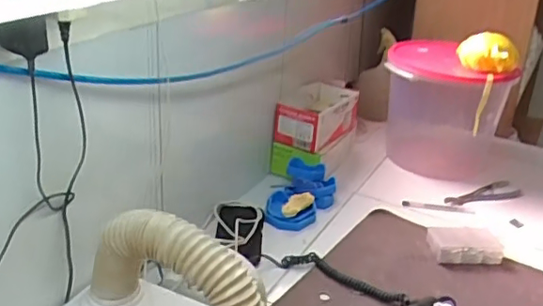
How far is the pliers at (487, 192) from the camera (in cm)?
122.3
